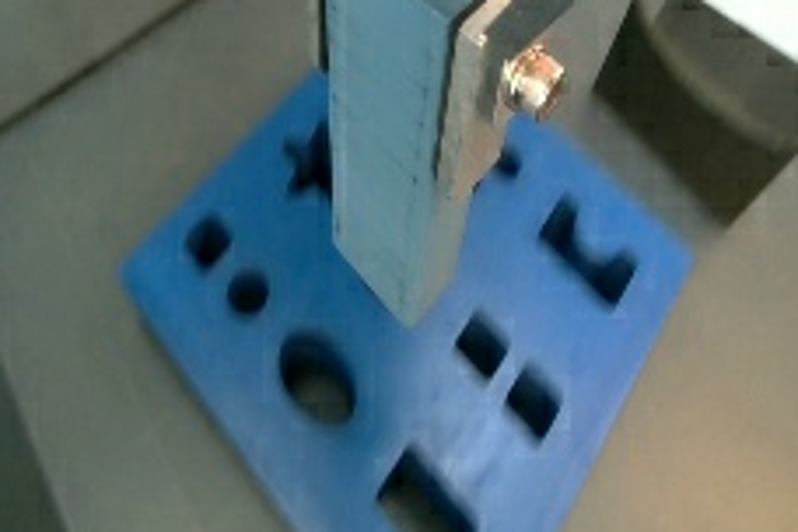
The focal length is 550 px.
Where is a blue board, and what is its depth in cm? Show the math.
Position in the image: (442, 463)
Edge pixels: (270, 496), (596, 169)
Apparent size = sqrt((596 - 270)^2 + (496 - 169)^2) = 462 px
Actual size: about 22.6 cm
Depth = focal length * actual size / apparent size = 550 * 22.6 / 462 = 26.9 cm
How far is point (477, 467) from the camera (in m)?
0.256
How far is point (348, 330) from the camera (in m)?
0.280
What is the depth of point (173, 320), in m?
0.278
